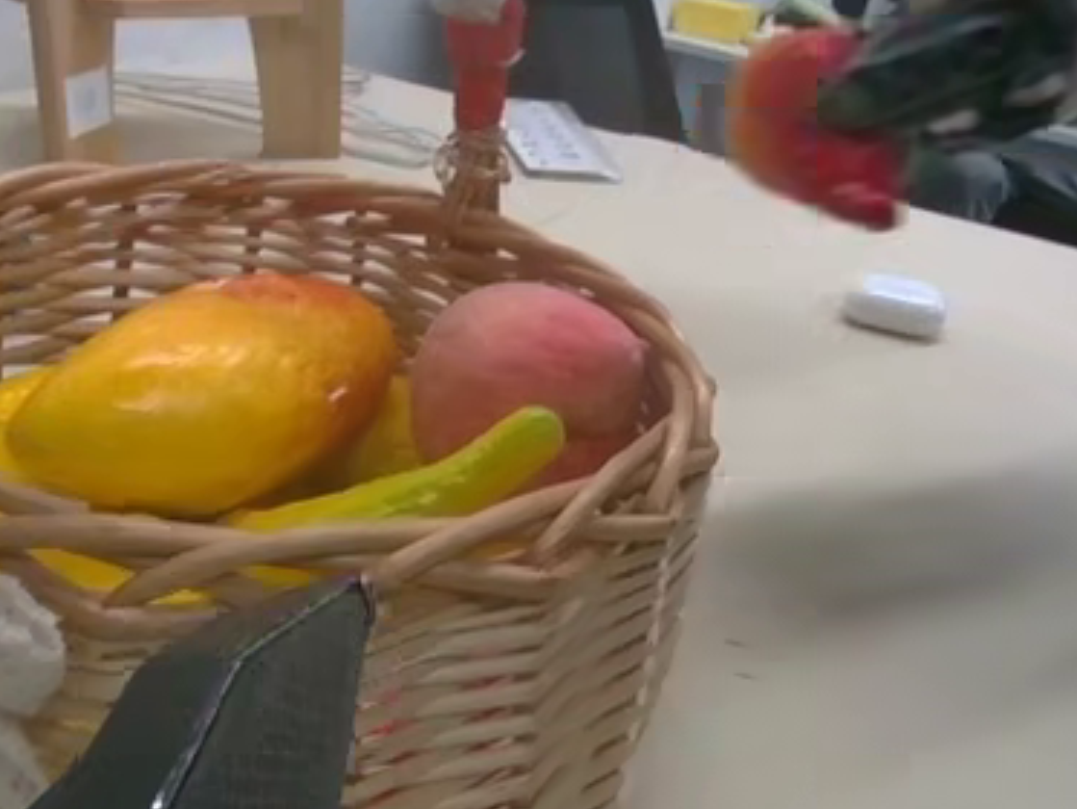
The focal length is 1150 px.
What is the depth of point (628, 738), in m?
0.26
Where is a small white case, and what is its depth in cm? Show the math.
Location: (893, 307)
Edges: (847, 293), (945, 318)
Span in pixels = sqrt((945 - 847)^2 + (318 - 293)^2) = 101 px
Real span: about 5.2 cm
Depth = focal length * real span / span in pixels = 1150 * 5.2 / 101 = 59.2 cm
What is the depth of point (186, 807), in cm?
6.4
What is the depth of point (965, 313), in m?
0.64
